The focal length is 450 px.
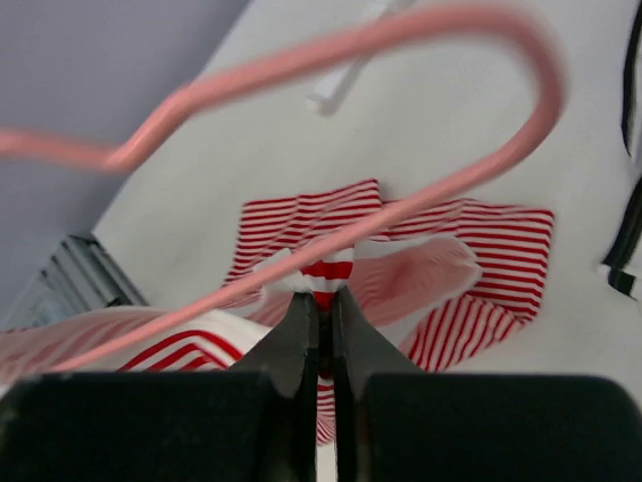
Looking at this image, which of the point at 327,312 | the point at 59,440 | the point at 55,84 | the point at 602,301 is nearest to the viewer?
the point at 59,440

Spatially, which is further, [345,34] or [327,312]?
[345,34]

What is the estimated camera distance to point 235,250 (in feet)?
1.862

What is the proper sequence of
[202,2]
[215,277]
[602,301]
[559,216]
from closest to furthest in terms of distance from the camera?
[602,301], [559,216], [215,277], [202,2]

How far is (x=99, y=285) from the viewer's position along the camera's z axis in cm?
67.3

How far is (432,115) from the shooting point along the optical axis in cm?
49.2

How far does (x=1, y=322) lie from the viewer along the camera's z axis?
2.453 feet

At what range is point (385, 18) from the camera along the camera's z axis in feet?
1.776

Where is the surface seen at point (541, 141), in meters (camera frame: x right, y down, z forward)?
(0.212, -0.096, 0.419)

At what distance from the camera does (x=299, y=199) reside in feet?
1.781

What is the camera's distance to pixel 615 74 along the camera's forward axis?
41.2 cm

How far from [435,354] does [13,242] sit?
658 mm

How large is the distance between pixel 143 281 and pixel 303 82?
35.5 cm

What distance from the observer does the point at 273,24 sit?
65.8 centimetres

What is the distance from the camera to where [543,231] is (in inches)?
15.82

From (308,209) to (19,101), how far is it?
0.422 m

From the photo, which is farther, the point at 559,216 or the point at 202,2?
the point at 202,2

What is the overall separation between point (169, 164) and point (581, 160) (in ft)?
1.794

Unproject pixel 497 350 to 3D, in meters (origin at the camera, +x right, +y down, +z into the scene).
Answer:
(0.158, 0.098, 0.394)

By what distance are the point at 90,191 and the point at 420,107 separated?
55.0cm

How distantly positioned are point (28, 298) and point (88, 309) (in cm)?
16.1

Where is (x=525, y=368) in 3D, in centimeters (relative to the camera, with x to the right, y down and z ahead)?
(17.7, 11.1, 38.0)

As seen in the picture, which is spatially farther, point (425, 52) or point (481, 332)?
point (425, 52)
